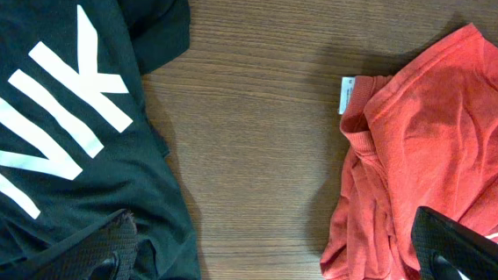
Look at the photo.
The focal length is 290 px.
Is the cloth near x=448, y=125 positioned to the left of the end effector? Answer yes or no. No
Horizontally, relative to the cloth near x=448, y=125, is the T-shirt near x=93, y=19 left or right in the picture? Left
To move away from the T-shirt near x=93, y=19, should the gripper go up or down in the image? Down
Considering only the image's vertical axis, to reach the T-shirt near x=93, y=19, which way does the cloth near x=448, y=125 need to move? Up
